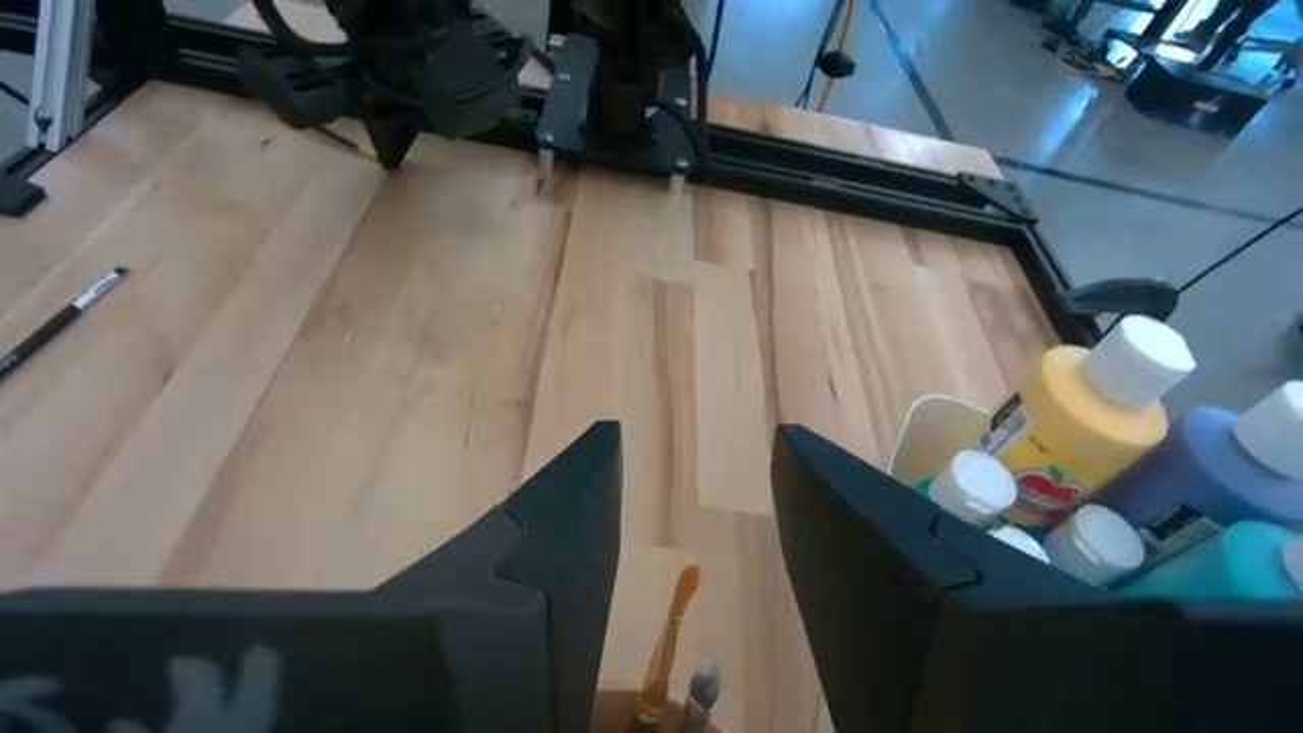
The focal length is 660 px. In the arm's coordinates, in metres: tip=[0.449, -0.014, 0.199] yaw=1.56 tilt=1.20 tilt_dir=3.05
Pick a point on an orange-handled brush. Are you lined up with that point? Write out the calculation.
Orange-handled brush: at (654, 693)
Spot straight below the gripper: (624, 681)
Gap right in the picture ≈ 0.007 m
Gap up in the picture ≈ -0.005 m
Picture right, in the arm's axes = (cos(yaw), sin(yaw)) = (cos(1.56), sin(1.56)) = (0.011, 1.000)
Picture up, in the arm's axes = (-sin(yaw), cos(yaw)) = (-1.000, 0.011)
Move = gap right × picture right + gap up × picture up = 0.007 × (0.011, 1.000) + (-0.005) × (-1.000, 0.011) = (0.005, 0.007) m
New position = tip + move = (0.449, -0.014) + (0.005, 0.007) = (0.454, -0.007) m
Length of the move = √(0.005² + 0.007²) = 0.009 m
Lined up (within 0.02 m)? 0.009 < 0.02, so yes
